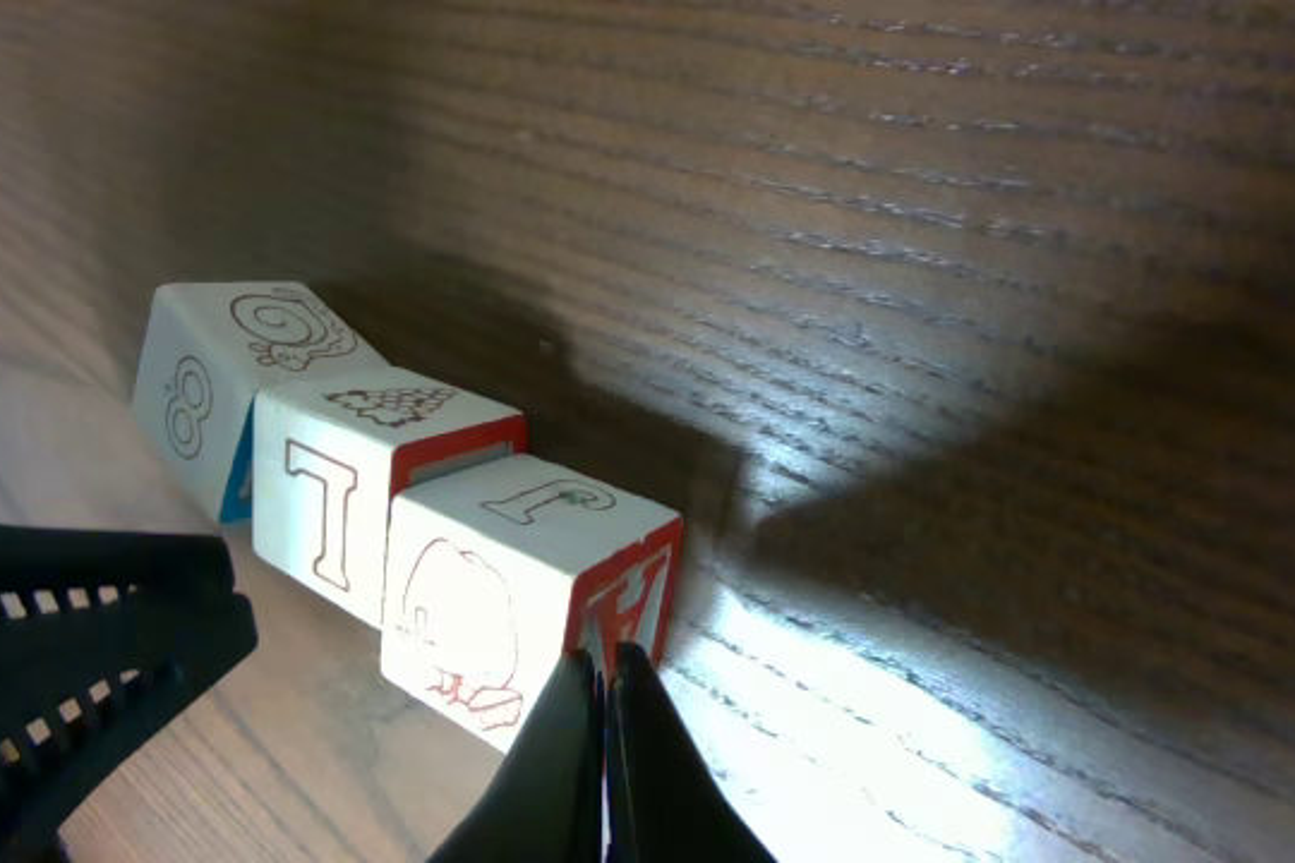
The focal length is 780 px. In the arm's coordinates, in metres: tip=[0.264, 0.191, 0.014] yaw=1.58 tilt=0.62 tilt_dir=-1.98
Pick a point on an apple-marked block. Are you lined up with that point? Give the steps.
Apple-marked block: pixel (365, 432)
Going straight down, the gripper lands at: (690, 629)
Error right in the picture ~ -0.035 m
Error up in the picture ~ 0.032 m
Picture right, in the arm's axes = (cos(yaw), sin(yaw)) = (cos(1.58), sin(1.58)) = (-0.009, 1.000)
Picture up, in the arm's axes = (-sin(yaw), cos(yaw)) = (-1.000, -0.009)
Move = error right * picture right + error up * picture up = -0.035 * (-0.009, 1.000) + 0.032 * (-1.000, -0.009) = (-0.032, -0.035) m
Target = tip + move = (0.264, 0.191) + (-0.032, -0.035) = (0.232, 0.156) m
Distance to move = sqrt((-0.032)**2 + (-0.035)**2) = 0.047 m
Lined up (within 0.02 m)? 0.047 >= 0.02, so no
